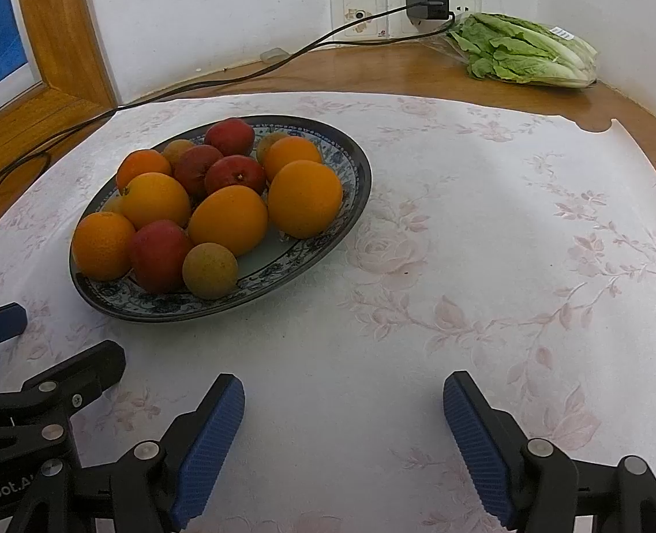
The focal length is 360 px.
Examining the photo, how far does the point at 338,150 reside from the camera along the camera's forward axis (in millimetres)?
206

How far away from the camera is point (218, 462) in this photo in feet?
0.282

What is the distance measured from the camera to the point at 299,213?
0.492 ft

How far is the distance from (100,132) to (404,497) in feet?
1.502

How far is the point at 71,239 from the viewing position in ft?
0.658

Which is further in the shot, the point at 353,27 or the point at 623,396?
the point at 353,27

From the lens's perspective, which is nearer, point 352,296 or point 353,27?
point 352,296

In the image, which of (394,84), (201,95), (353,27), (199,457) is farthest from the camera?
(353,27)

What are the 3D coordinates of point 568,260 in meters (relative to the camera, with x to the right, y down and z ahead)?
(0.121, -0.005, 0.150)

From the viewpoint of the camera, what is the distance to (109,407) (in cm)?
12.1

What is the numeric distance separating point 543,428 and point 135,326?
0.581 ft

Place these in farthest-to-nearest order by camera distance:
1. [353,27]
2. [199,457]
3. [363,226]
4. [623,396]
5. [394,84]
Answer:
[353,27] > [394,84] > [363,226] > [623,396] > [199,457]

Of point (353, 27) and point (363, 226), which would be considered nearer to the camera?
point (363, 226)

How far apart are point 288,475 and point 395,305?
80 millimetres

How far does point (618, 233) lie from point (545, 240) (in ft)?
0.184

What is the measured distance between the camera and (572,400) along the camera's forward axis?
0.345ft

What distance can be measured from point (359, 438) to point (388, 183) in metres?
0.145

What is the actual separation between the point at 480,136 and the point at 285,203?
17.5cm

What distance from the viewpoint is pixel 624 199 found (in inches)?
6.95

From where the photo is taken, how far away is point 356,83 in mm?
347

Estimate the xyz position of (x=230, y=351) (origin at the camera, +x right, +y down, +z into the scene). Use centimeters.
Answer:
(-4.0, 3.4, 13.7)

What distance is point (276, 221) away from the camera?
156mm

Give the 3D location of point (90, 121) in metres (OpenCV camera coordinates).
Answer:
(-0.343, -0.213, 0.398)
